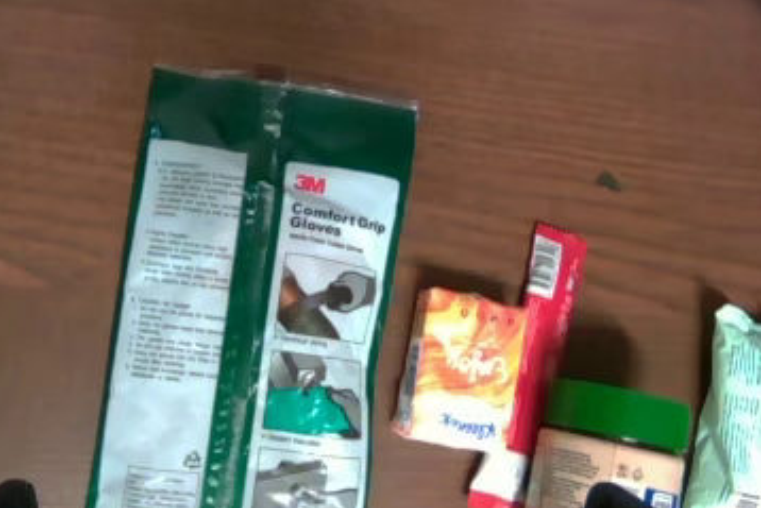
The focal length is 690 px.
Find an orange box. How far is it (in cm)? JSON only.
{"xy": [455, 402], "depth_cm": 33.3}
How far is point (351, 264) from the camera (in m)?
0.346
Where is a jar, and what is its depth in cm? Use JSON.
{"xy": [617, 432], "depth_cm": 31.0}
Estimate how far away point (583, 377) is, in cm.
37.6
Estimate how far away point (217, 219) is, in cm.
33.9
